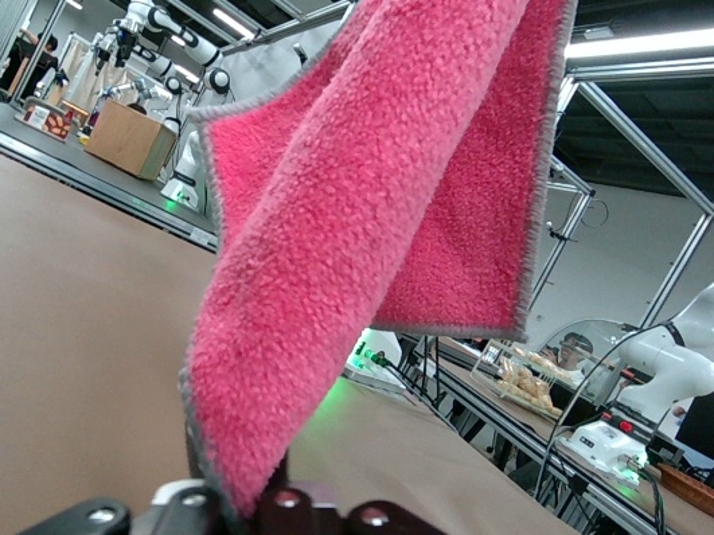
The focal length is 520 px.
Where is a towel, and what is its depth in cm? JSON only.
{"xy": [381, 187], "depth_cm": 12.5}
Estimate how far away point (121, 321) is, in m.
0.614
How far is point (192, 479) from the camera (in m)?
0.127
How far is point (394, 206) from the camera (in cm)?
12.7
